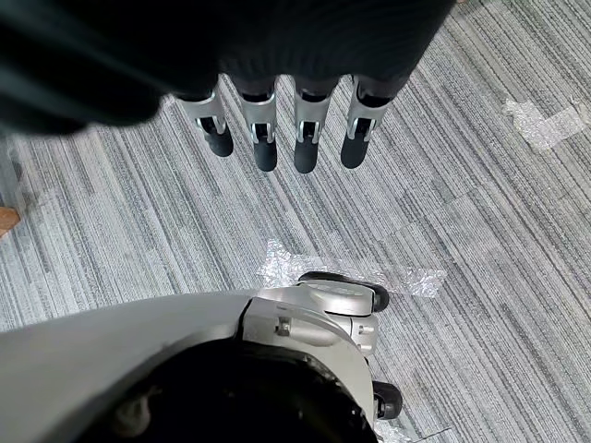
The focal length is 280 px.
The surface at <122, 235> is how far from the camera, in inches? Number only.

26.7

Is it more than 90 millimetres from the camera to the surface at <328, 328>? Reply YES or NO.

YES

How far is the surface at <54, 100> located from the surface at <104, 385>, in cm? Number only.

7.4

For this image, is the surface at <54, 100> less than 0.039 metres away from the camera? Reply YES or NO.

NO

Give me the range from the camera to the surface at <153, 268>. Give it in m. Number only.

0.656

